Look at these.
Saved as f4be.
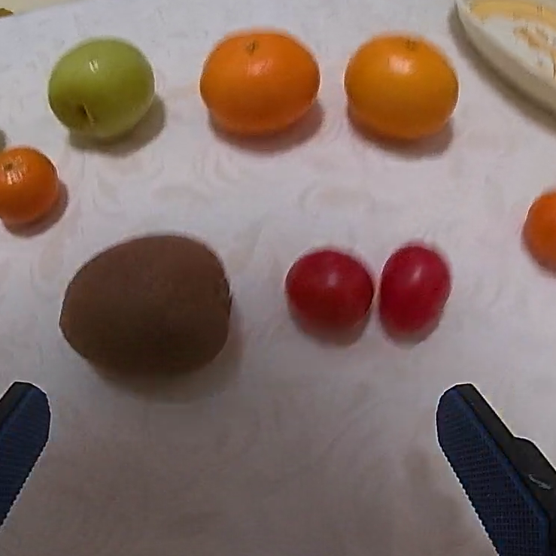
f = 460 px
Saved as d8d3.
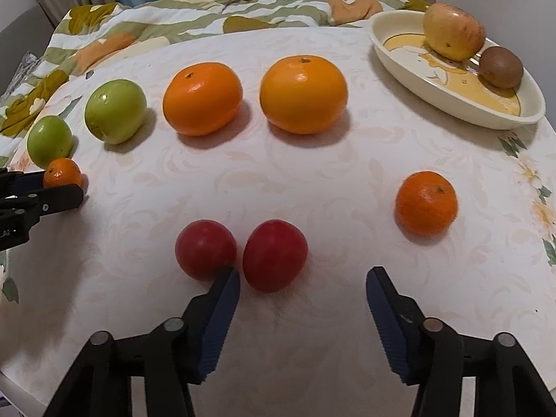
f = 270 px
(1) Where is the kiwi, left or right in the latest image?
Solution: right
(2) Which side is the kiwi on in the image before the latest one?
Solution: left
